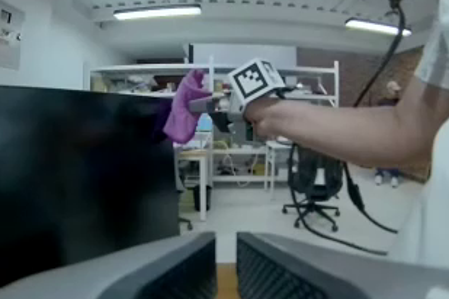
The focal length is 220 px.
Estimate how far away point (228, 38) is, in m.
3.328
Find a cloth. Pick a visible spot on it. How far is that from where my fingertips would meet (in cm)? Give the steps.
Where the fingertips would meet: at (229, 228), depth ≈ 11.0 cm
Cloth: at (182, 122), depth ≈ 46.2 cm
Forward = object depth - fingertip depth = 46.2 - 11.0 = 35.2 cm
Right of the fingertips ≈ -7.5 cm
Down from the fingertips ≈ -6.4 cm
Distance = √(forward² + right² + down²) = √(35.2² + (-7.5)² + (-6.4)²) = 36.6 cm
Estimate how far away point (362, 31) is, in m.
3.218
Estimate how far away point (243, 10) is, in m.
2.994
